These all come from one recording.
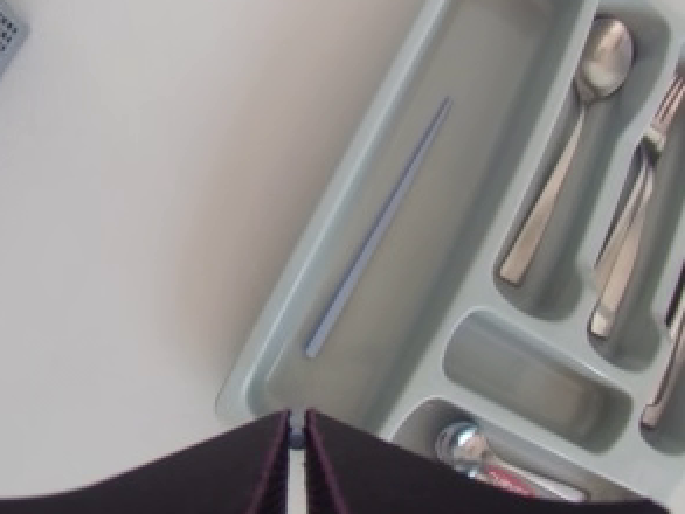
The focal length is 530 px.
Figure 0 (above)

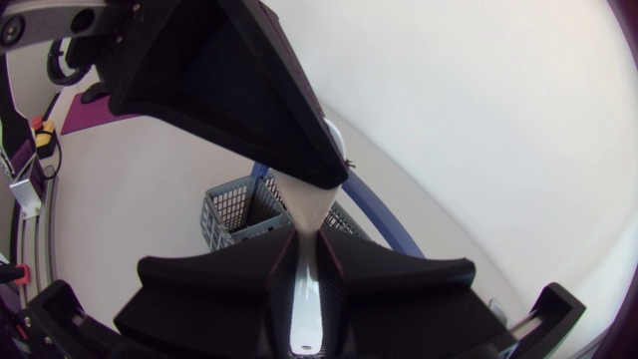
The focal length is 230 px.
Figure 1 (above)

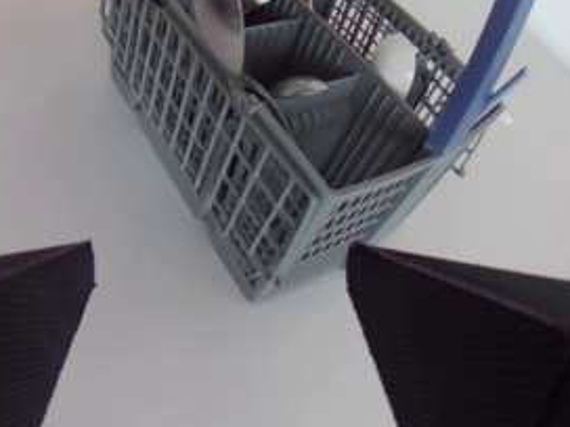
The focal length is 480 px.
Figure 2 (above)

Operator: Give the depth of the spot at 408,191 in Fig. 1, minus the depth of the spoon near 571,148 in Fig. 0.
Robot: 0.284 m
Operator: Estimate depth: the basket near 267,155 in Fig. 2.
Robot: about 0.197 m
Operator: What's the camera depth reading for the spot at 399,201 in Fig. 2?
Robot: about 0.238 m
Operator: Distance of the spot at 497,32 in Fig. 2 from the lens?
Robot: about 0.160 m
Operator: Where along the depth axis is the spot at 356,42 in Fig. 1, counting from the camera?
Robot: about 0.709 m
